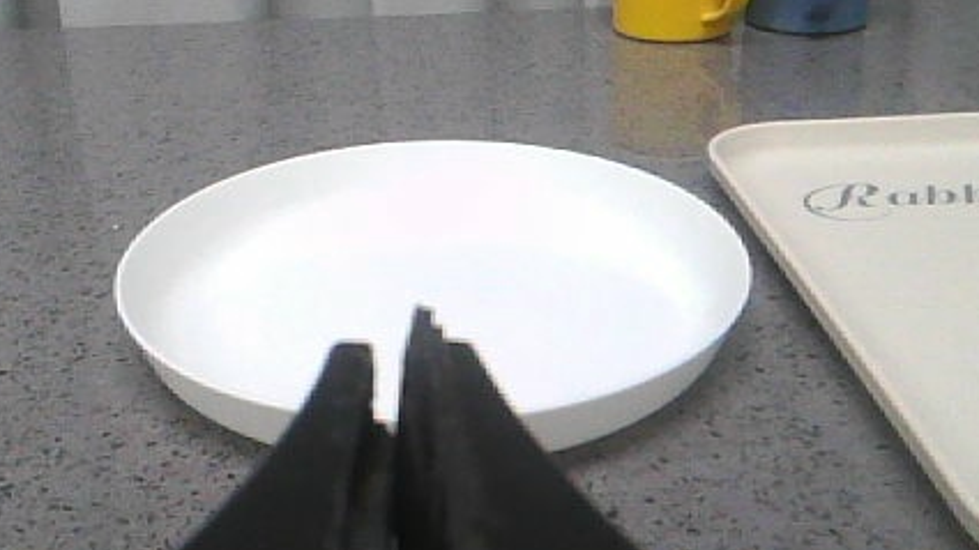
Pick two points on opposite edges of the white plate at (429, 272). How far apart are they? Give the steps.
True span ≈ 17.6 cm
Edges: (113, 285), (747, 301)
Span in pixels = √((747 - 113)² + (301 - 285)²) = 634 px
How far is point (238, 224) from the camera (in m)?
0.390
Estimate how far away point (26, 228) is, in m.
0.421
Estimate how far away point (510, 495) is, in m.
0.085
